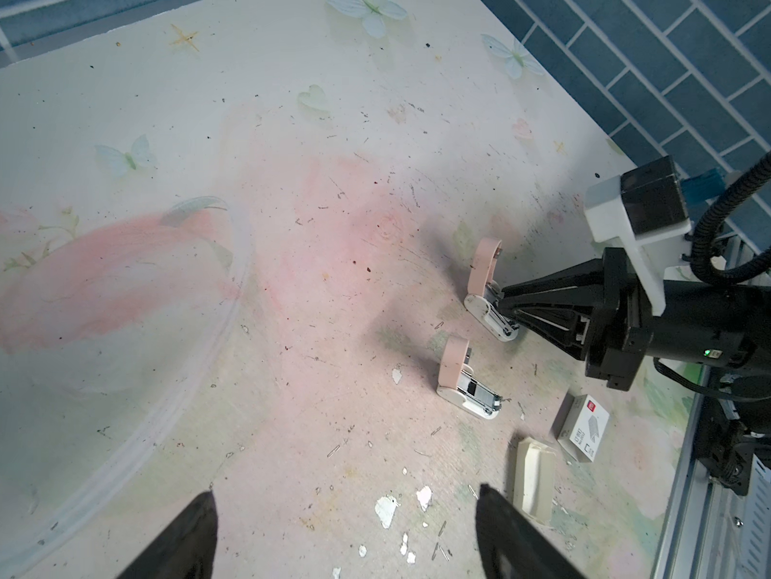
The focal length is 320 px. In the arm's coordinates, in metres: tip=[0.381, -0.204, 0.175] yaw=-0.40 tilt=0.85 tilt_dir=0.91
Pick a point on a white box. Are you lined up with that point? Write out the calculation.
White box: pixel (586, 420)
Spot straight below the gripper: (278, 465)
Error right in the picture ≈ 0.300 m
Error up in the picture ≈ 0.031 m
Picture right, in the arm's axes = (cos(yaw), sin(yaw)) = (cos(-0.40), sin(-0.40)) = (0.921, -0.389)
Picture up, in the arm's axes = (-sin(yaw), cos(yaw)) = (0.389, 0.921)
Move = error right × picture right + error up × picture up = 0.300 × (0.921, -0.389) + 0.031 × (0.389, 0.921) = (0.288, -0.088) m
New position = tip + move = (0.381, -0.204) + (0.288, -0.088) = (0.669, -0.292) m
Distance to move = √(0.288² + (-0.088)²) = 0.301 m
Lined up (within 0.02 m)? 0.301 ≥ 0.02, so no
